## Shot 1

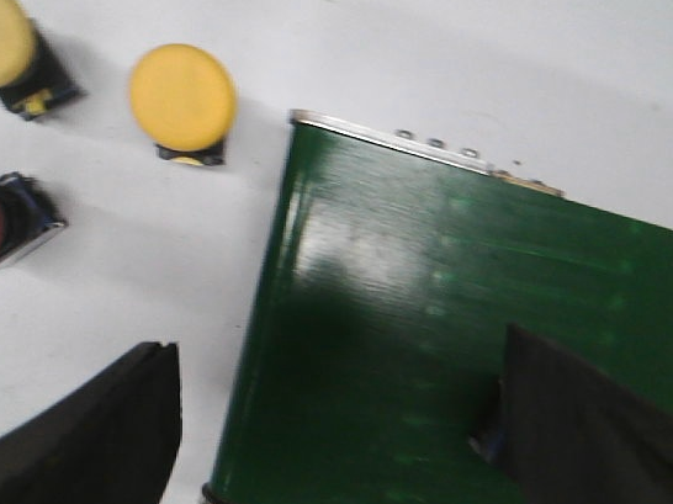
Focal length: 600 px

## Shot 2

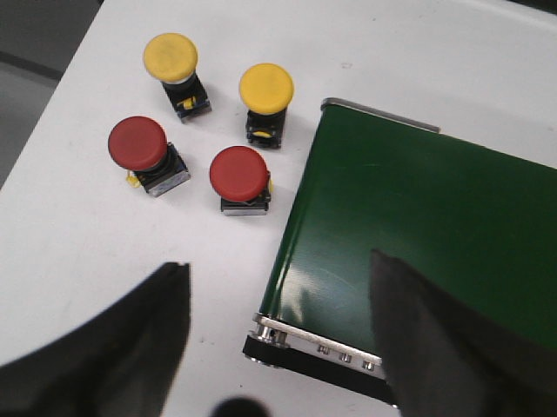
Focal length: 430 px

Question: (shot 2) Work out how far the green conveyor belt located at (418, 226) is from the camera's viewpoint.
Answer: about 27.7 cm

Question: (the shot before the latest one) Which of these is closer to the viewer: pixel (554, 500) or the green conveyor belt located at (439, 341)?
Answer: pixel (554, 500)

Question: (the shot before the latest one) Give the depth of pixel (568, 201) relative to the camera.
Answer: about 24.8 cm

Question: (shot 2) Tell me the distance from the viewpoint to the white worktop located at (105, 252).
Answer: about 34.0 cm

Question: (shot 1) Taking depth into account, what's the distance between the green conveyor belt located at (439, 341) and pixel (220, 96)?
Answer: about 12.9 cm

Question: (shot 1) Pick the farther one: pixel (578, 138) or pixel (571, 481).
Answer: pixel (578, 138)

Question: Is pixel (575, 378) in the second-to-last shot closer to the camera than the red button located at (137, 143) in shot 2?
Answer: yes

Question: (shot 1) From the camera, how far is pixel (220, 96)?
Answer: about 22.5 cm

